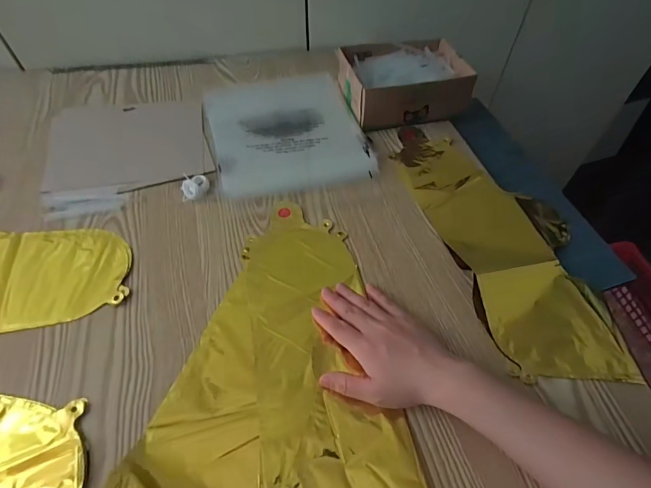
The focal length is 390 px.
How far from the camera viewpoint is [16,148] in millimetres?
549

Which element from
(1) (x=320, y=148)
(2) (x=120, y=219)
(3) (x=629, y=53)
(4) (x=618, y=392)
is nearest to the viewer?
(4) (x=618, y=392)

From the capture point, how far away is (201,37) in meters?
0.711

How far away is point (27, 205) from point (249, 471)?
41.5 cm

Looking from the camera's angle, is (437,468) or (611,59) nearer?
(437,468)

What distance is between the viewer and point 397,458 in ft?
1.054

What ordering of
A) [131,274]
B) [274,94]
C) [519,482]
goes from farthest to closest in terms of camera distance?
1. [274,94]
2. [131,274]
3. [519,482]

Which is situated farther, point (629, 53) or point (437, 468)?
point (629, 53)

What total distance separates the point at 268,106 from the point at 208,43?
0.722ft

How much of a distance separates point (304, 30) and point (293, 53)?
44 millimetres

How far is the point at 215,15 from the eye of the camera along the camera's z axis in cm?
69.7

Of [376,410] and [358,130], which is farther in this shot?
[358,130]

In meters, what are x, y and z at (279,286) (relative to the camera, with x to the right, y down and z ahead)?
(-0.049, 0.046, 0.428)

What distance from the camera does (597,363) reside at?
368 mm

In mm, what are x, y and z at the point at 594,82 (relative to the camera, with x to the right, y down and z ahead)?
(790, -475, 1067)

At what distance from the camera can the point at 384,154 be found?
0.557 meters

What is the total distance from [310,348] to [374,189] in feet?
0.765

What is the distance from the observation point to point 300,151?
1.815 feet

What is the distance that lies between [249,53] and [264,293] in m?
0.517

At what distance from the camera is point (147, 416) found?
350mm

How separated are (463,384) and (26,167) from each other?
1.921 ft

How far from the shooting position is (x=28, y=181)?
519mm

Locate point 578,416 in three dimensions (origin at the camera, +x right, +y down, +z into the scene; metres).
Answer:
(0.236, 0.161, 0.341)
